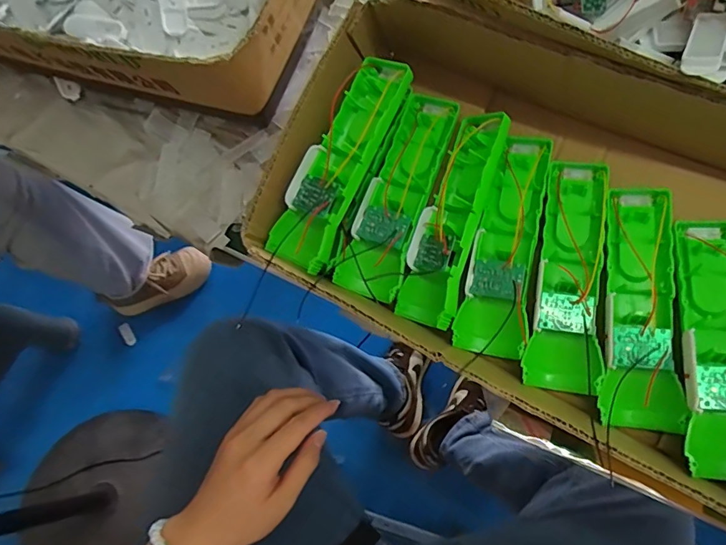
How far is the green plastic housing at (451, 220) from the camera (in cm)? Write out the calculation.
Opposite edges: (482, 114), (419, 324)
Physical size ≈ 16.0 cm
Size in pixels = √((482 - 419)² + (324 - 114)²) = 219 px
Focal length ≈ 460 px
Distance from the camera = focal length · physical size / size in pixels = 460 · 16.0 / 219 = 33.6 cm
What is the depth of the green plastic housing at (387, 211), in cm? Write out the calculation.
Opposite edges: (440, 98), (357, 294)
Physical size ≈ 16.4 cm
Size in pixels = √((440 - 357)² + (294 - 98)²) = 213 px
Distance from the camera = focal length · physical size / size in pixels = 460 · 16.4 / 213 = 35.4 cm
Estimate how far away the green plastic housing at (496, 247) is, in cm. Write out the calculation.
Opposite edges: (516, 135), (487, 355)
Physical size ≈ 16.1 cm
Size in pixels = √((516 - 487)² + (355 - 135)²) = 222 px
Distance from the camera = focal length · physical size / size in pixels = 460 · 16.1 / 222 = 33.4 cm
